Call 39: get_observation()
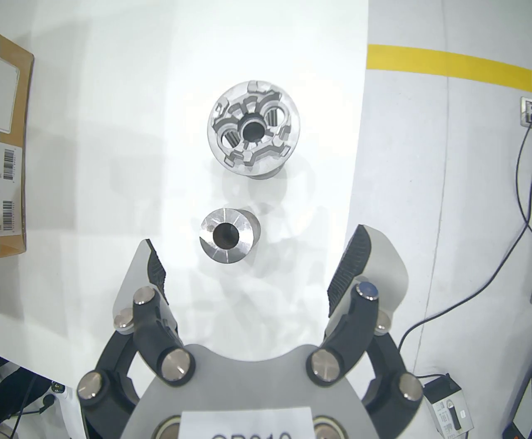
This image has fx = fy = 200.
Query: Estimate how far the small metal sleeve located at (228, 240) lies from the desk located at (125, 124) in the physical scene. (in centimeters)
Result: 16.6 centimeters.
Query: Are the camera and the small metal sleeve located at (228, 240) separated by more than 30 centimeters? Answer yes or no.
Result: No.
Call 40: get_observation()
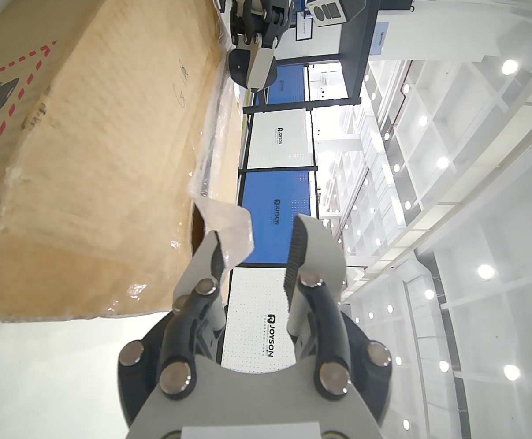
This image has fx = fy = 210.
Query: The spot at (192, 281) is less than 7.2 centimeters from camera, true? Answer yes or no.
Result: No.
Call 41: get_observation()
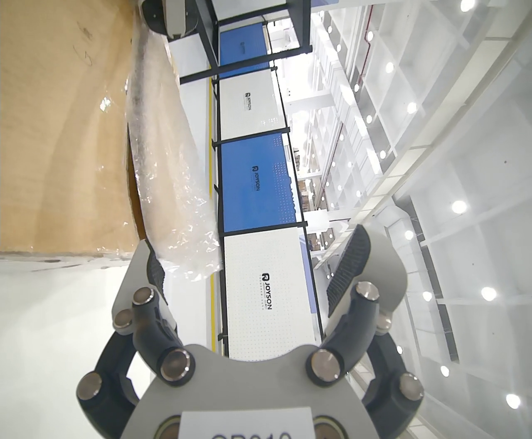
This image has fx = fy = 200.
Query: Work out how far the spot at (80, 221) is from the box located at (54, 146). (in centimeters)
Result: 4.8 centimeters.
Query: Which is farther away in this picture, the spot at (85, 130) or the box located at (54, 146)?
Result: The spot at (85, 130).
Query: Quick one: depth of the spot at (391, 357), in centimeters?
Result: 7.0 centimeters.
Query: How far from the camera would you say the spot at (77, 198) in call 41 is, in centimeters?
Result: 12.5 centimeters.
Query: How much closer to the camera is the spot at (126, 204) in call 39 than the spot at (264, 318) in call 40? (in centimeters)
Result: 194.0 centimeters.
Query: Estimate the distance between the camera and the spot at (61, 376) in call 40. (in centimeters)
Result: 20.9 centimeters.
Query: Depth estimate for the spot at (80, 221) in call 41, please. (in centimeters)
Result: 12.6 centimeters.
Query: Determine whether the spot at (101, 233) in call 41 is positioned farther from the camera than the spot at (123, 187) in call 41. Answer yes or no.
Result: No.
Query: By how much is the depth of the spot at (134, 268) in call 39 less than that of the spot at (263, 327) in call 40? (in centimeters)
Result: 201.2 centimeters.
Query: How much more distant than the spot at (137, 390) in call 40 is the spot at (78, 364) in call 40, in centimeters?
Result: 17.1 centimeters.
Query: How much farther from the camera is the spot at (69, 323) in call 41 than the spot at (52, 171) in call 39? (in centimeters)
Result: 4.8 centimeters.
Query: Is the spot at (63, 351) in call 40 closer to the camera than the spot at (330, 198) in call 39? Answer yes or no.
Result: No.
